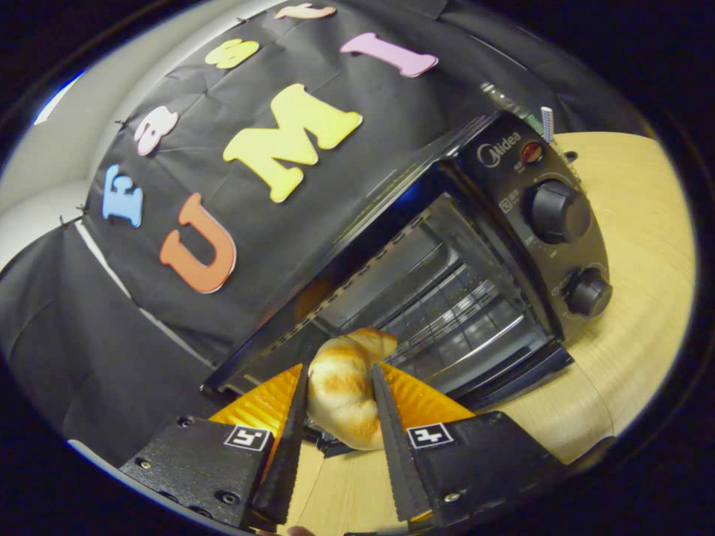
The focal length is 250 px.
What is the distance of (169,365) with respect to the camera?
0.530 metres

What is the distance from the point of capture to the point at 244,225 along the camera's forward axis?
0.625 m

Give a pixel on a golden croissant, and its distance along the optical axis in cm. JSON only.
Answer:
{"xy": [343, 391], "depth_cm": 10.8}

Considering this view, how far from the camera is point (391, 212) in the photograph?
0.329ft

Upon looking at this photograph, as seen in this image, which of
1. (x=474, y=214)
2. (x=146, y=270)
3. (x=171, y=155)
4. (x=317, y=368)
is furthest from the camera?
(x=146, y=270)

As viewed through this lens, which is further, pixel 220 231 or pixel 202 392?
pixel 220 231

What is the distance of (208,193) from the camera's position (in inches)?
23.33

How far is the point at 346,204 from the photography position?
1.932ft

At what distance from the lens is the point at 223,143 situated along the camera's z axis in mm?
533

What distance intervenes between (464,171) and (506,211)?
0.028 m

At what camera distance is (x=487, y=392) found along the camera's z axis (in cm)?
15.2

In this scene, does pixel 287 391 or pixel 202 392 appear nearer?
pixel 287 391

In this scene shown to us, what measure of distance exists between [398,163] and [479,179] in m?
0.527

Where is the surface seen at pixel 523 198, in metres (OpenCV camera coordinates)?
(0.076, -0.036, 0.085)

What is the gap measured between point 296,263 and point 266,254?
0.317ft

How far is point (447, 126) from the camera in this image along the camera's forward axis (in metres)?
0.489

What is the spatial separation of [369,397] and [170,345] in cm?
92.9

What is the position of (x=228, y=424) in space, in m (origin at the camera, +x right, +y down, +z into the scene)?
(-0.044, 0.063, 0.057)
